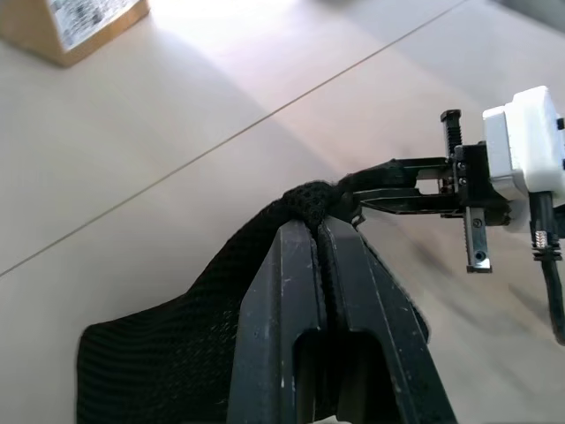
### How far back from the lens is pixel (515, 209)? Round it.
7 inches

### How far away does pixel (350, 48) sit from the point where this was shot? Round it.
15 inches

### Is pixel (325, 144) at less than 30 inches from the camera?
Yep

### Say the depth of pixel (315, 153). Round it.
11 inches

